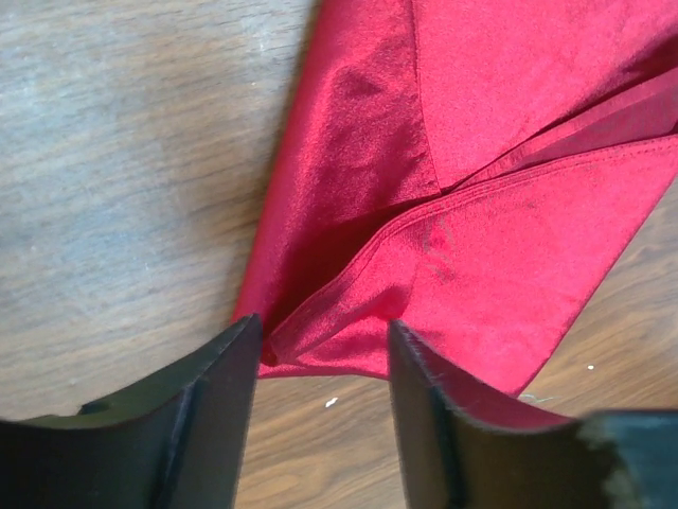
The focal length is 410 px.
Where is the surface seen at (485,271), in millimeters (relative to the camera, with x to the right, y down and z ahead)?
(84, 8, 248)

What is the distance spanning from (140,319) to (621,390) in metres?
0.38

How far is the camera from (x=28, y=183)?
0.16 m

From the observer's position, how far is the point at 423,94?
0.633 ft

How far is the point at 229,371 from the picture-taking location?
0.340ft

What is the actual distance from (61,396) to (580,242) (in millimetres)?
304

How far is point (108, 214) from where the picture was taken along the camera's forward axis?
6.85 inches

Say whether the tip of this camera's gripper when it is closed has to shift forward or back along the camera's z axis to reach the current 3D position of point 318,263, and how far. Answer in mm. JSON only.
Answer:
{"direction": "forward", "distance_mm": 43}

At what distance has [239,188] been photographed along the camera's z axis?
0.19 metres

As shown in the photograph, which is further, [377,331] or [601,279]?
[601,279]

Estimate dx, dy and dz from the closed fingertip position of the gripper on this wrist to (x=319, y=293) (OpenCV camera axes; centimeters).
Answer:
(-0.4, -0.8, 4.5)

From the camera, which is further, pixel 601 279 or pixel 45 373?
pixel 601 279

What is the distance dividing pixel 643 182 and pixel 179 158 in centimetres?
26.8

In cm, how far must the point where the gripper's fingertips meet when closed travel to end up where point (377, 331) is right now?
7.0

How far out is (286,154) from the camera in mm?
169

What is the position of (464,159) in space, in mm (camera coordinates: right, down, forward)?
(62, -51, 214)

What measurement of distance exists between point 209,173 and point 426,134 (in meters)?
0.10

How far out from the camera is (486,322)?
26.3 cm

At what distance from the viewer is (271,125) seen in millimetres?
179

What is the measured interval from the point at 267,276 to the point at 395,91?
9.5 centimetres

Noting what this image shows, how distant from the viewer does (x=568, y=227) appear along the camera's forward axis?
0.25m

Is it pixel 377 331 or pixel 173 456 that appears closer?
pixel 173 456

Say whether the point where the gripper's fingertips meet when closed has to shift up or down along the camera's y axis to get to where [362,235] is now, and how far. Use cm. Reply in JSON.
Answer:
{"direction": "up", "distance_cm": 3.5}

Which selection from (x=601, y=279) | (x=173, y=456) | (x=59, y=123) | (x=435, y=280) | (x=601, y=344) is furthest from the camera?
(x=601, y=344)

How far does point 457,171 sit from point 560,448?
7.52 inches

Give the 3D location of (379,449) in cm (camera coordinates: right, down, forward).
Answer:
(2.4, 13.3, 28.6)

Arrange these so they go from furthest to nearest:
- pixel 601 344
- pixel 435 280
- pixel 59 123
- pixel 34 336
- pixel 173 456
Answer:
pixel 601 344, pixel 435 280, pixel 34 336, pixel 59 123, pixel 173 456
